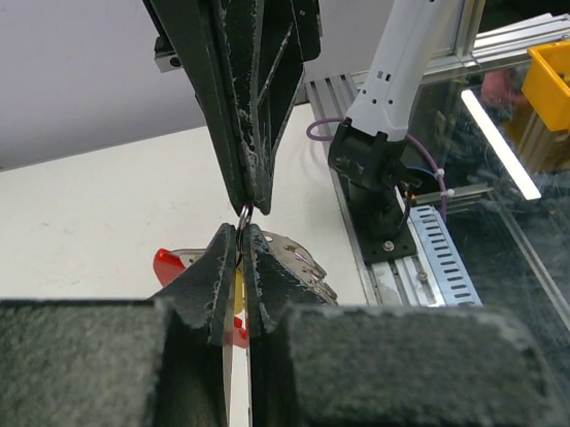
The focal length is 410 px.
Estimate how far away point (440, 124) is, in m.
0.655
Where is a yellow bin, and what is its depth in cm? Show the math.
Pixel: (545, 89)
Edges: (547, 44), (547, 127)
Span in the image = 127 - 44 = 83 px
True span: about 12.3 cm
Depth = focal length * true span / span in the image = 410 * 12.3 / 83 = 60.8 cm
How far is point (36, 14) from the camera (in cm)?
63.9
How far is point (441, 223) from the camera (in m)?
0.544
